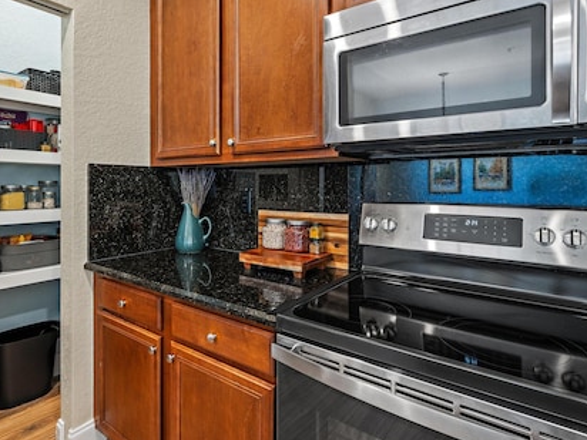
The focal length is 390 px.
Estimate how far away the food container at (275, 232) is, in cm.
168.8
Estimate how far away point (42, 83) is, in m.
2.35
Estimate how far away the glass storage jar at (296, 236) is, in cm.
164.1
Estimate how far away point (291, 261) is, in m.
1.54
